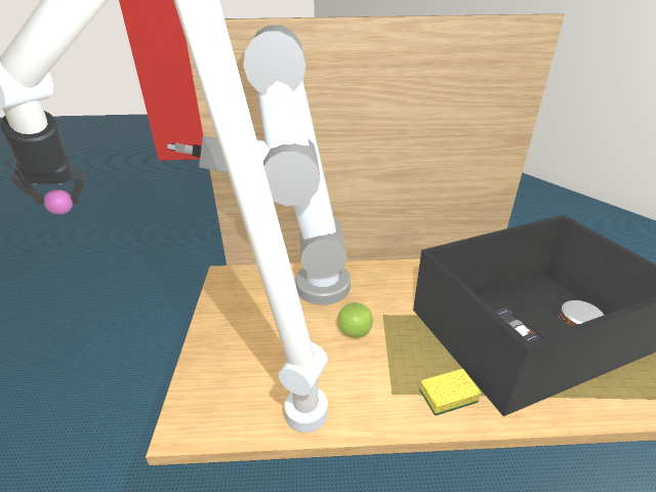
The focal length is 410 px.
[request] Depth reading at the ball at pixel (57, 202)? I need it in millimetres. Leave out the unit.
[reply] 696
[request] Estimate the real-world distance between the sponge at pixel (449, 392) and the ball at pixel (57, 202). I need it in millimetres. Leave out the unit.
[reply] 760
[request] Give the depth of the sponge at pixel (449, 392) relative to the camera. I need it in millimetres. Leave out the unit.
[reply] 730
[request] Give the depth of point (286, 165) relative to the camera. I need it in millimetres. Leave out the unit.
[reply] 696
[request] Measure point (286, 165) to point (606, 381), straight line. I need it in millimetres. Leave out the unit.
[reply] 729
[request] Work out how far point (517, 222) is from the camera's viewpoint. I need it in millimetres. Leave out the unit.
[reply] 2670
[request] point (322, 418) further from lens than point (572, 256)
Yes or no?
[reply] no
